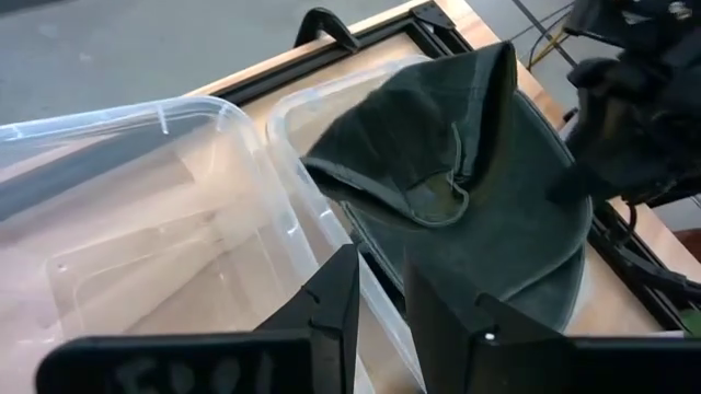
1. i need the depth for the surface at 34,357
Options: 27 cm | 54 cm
27 cm
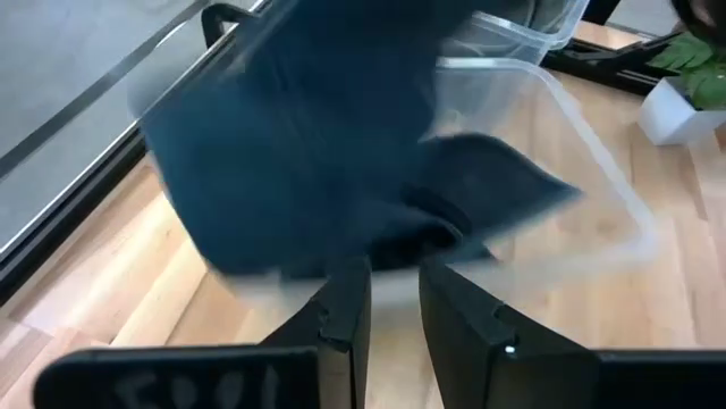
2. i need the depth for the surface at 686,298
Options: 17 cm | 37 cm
37 cm
